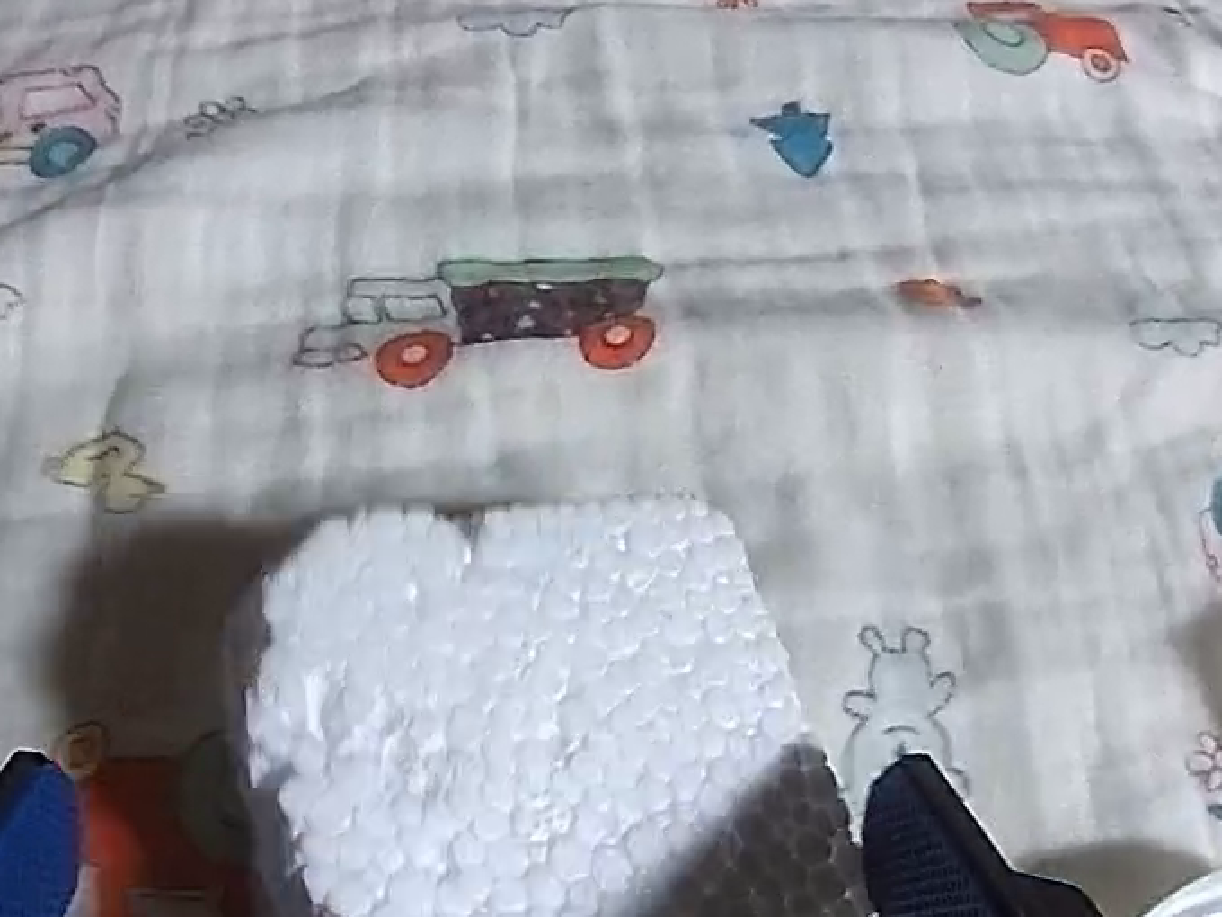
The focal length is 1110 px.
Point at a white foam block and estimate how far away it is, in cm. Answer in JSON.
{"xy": [522, 783], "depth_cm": 11.3}
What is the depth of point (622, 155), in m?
0.189
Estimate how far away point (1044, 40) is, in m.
0.210
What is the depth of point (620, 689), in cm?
11.8
